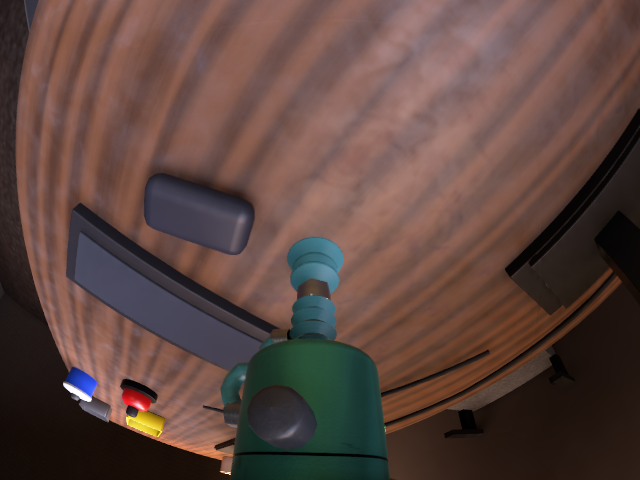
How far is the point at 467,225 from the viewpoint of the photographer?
0.878ft

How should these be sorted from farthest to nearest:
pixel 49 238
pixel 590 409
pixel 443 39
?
pixel 590 409 > pixel 49 238 > pixel 443 39

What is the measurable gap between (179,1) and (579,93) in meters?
0.38

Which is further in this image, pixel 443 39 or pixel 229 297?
pixel 229 297

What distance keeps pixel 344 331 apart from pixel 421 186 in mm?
223

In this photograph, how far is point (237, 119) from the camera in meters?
0.21

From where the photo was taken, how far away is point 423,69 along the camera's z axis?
18.2 cm

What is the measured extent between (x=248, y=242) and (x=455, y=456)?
69.57 inches

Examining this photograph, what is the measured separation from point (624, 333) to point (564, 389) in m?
0.41

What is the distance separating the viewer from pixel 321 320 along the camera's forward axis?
92 mm

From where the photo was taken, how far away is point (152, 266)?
28.3 cm

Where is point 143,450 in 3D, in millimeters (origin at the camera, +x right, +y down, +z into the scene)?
(-1662, 1982, 1757)

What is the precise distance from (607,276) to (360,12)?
0.58 m

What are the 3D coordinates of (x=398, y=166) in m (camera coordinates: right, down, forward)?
(0.068, -0.064, 0.233)

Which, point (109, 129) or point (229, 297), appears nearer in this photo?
point (109, 129)

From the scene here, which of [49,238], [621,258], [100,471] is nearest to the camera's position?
[621,258]

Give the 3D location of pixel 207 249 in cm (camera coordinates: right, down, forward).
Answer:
(-12.1, 1.0, 28.8)

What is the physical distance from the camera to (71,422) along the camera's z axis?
4.823 ft

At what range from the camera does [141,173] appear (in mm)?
233

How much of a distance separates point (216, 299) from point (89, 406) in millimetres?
1031

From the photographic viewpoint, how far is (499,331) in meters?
0.39

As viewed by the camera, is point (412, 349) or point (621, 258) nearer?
point (621, 258)

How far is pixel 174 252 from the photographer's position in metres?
0.29
